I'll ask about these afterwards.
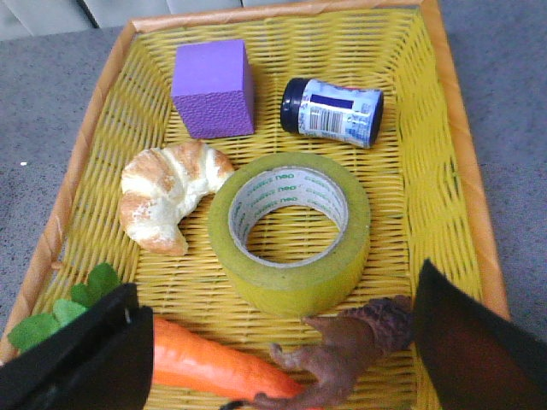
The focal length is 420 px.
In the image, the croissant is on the left.
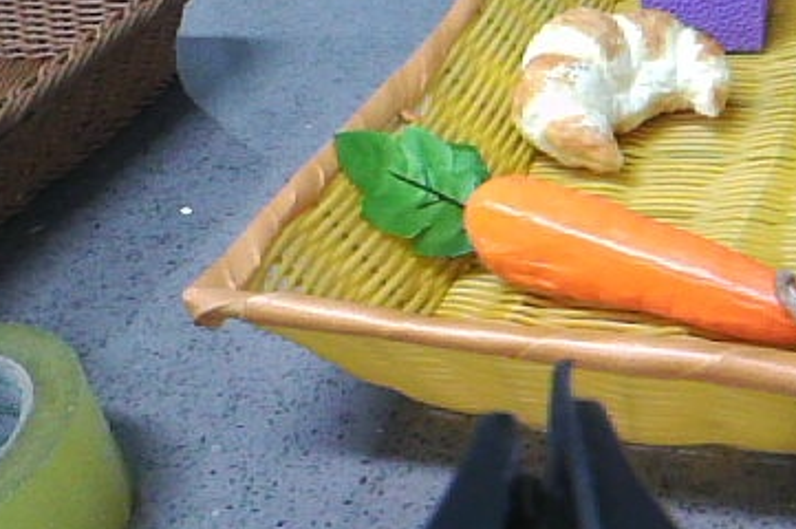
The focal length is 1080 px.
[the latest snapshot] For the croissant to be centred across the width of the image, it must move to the left.
